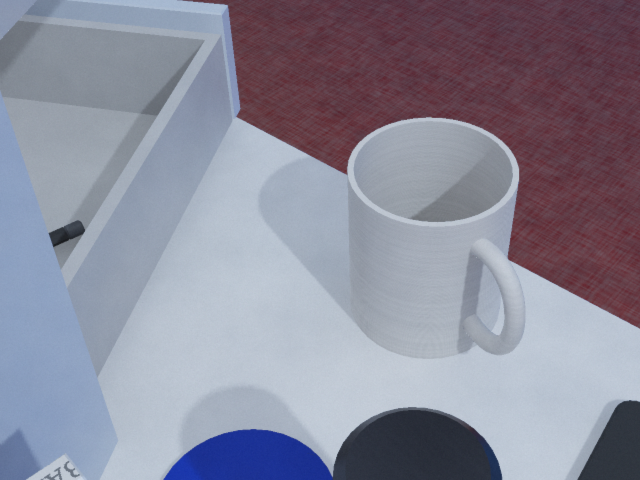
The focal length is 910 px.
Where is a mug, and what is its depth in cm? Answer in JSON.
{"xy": [433, 264], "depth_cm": 43.3}
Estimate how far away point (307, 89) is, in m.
2.144
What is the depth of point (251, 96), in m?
2.132
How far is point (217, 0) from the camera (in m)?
2.464
